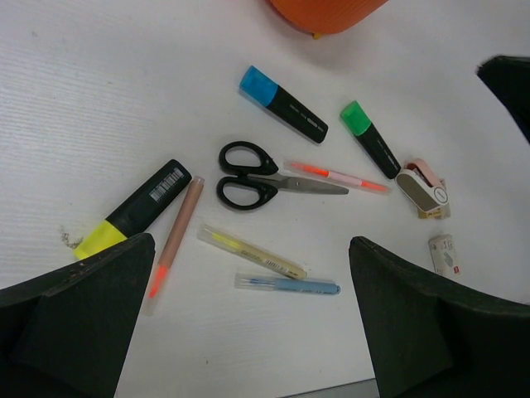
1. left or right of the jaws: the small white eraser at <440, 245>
right
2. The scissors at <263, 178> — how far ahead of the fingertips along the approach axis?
approximately 0.136m
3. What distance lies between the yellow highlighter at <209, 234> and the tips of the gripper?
approximately 0.140m
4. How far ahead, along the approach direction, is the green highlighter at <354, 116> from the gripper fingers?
approximately 0.225m
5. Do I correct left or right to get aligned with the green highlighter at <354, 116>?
right
